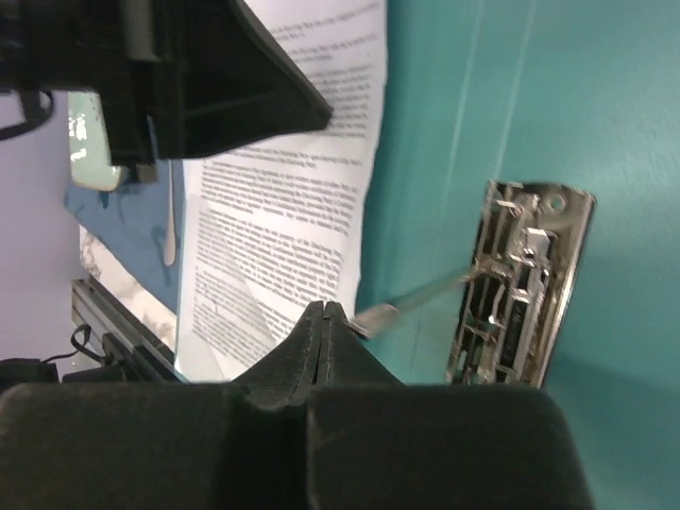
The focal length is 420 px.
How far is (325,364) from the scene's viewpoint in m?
0.090

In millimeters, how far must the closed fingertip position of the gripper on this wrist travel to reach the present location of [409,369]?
63

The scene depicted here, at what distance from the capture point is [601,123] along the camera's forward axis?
0.429ft

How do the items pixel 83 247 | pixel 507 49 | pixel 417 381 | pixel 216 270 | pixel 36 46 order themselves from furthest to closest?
pixel 83 247, pixel 216 270, pixel 417 381, pixel 507 49, pixel 36 46

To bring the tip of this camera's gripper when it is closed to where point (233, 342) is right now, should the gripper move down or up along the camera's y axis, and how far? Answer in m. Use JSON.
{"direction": "down", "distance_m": 0.040}

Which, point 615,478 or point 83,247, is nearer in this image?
point 615,478

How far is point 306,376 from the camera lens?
0.271 feet

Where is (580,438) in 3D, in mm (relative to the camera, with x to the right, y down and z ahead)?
(80, 61, 139)

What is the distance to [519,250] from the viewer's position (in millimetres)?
148

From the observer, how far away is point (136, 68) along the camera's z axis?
133 mm

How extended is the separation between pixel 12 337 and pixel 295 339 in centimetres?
72.2

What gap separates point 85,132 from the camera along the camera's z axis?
502mm

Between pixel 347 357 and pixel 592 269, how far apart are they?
9.2 cm

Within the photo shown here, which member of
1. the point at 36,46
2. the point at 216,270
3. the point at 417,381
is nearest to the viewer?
the point at 36,46

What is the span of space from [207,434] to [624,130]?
145 mm

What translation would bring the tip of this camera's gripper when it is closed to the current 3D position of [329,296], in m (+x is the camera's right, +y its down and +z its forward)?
(-0.001, 0.001, 0.065)

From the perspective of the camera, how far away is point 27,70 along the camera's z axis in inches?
5.04

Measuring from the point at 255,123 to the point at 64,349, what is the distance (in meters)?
0.681

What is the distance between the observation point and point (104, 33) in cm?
12.1

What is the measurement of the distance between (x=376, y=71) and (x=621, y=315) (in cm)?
14.1

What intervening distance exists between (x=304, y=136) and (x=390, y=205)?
0.074 meters

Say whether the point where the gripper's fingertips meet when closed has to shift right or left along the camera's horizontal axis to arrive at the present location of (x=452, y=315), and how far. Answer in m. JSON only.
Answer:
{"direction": "right", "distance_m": 0.051}

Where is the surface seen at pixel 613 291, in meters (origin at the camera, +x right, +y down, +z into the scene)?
(0.086, 0.011, 0.131)

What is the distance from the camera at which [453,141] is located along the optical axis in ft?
0.554

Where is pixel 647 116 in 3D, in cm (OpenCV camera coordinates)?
(9.0, -4.2, 12.2)

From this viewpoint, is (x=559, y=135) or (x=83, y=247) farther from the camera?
(x=83, y=247)

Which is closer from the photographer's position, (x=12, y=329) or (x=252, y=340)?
(x=252, y=340)
